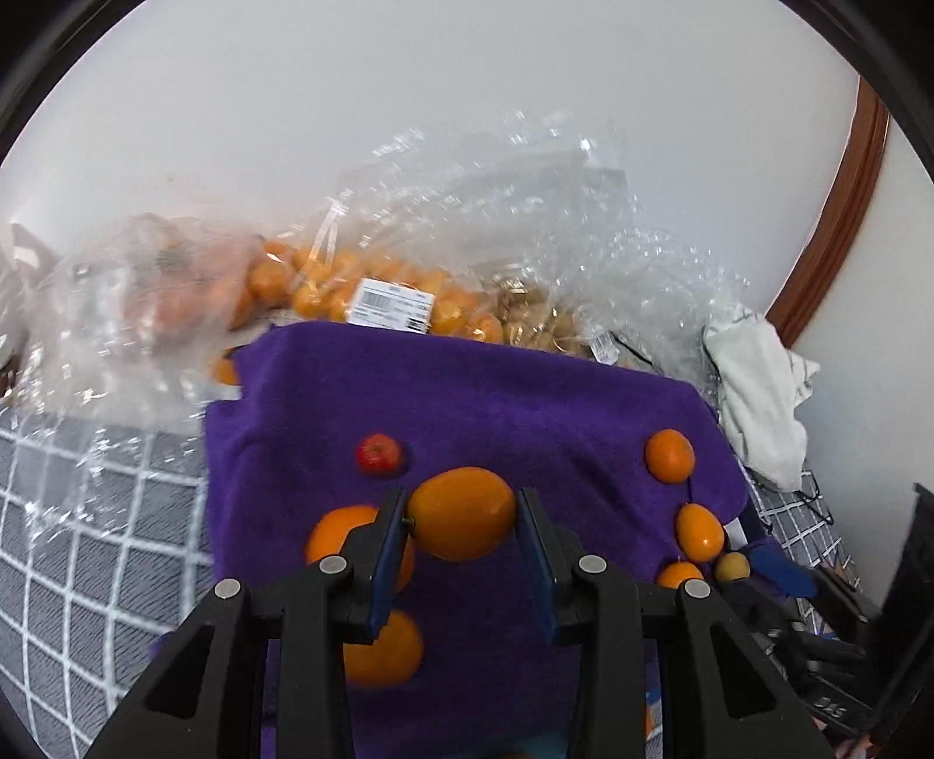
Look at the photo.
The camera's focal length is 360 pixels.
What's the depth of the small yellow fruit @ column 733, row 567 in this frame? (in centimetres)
I'd estimate 17 cm.
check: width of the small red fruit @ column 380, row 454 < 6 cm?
Yes
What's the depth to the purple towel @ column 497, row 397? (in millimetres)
It's roughly 234 mm from the lens.
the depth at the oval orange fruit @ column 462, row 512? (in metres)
The oval orange fruit @ column 462, row 512 sits about 0.10 m away.
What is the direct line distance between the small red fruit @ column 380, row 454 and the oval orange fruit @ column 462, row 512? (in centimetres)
It comes to 8 cm.
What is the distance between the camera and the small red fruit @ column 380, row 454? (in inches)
I'd estimate 7 in.
